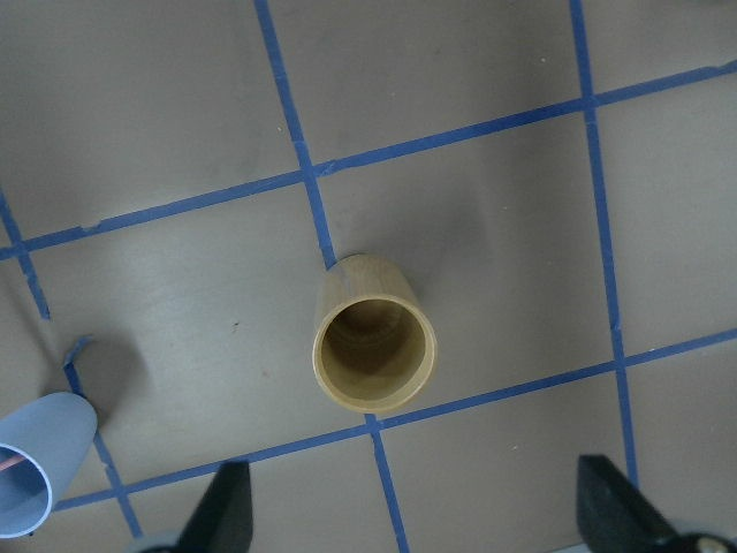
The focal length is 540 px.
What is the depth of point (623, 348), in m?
0.500
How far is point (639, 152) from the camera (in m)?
0.455
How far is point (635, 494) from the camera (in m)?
0.120
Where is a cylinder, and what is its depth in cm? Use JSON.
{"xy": [374, 348], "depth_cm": 45.6}
